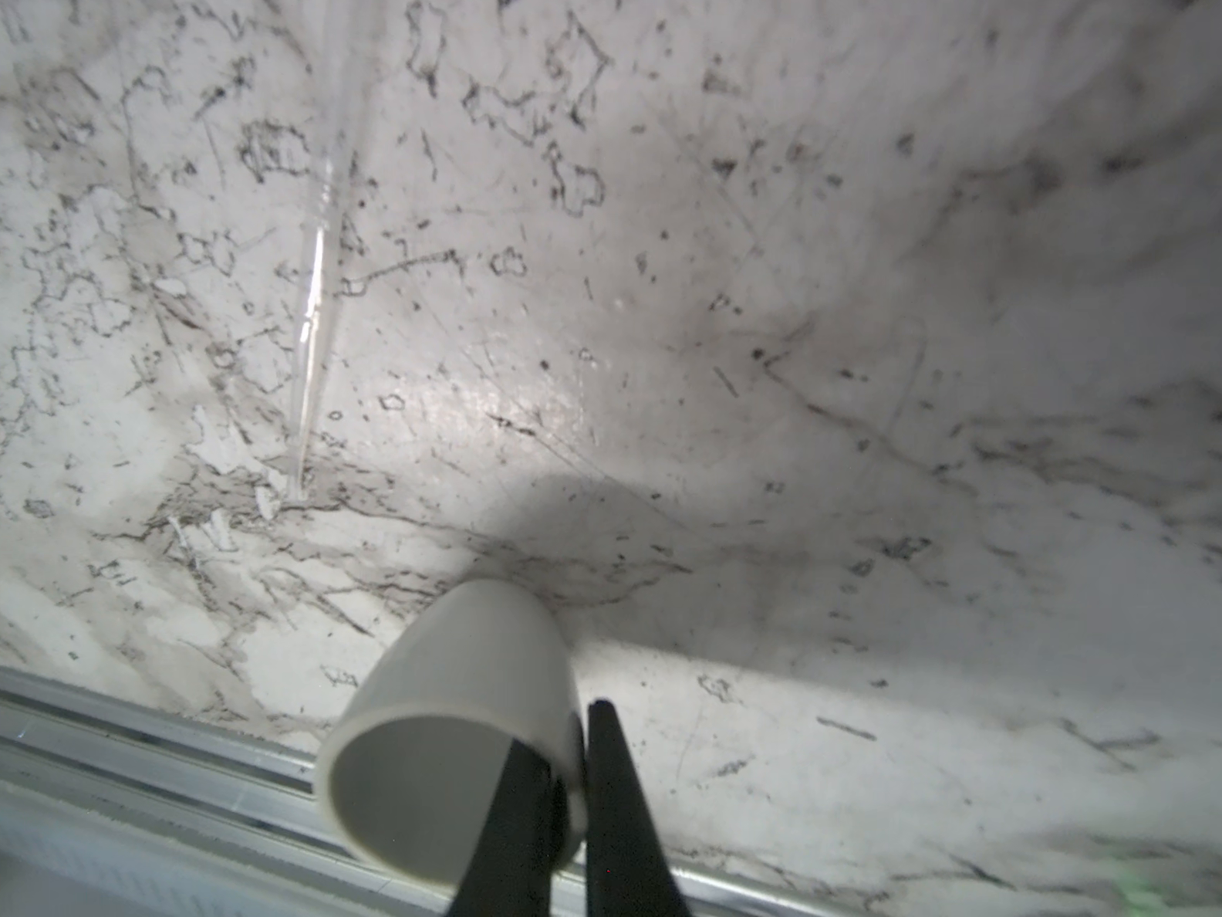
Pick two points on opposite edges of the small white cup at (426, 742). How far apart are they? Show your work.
True size: about 4.2 cm
Endpoints: (315, 765), (577, 711)
Size in pixels = sqrt((577 - 315)^2 + (765 - 711)^2) = 268 px
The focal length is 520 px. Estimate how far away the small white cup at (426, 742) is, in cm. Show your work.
Distance = focal length * true size / size in pixels = 520 * 4.2 / 268 = 8.1 cm
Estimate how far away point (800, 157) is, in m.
0.072
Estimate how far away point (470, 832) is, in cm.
9.8
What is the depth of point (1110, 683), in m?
0.090
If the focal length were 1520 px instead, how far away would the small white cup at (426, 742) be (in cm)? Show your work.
Distance = focal length * true size / size in pixels = 1520 * 4.2 / 268 = 23.8 cm
